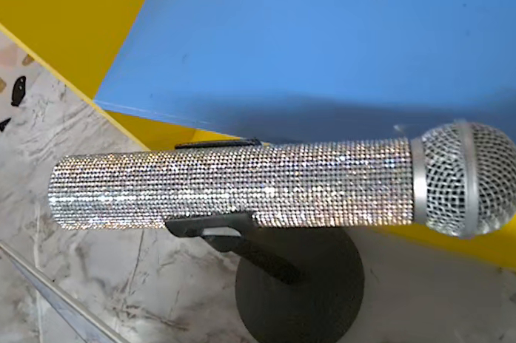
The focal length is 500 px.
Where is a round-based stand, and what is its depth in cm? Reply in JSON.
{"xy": [300, 316], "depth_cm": 39.5}
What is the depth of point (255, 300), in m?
0.418
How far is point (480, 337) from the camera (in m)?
0.349
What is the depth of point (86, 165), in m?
0.263
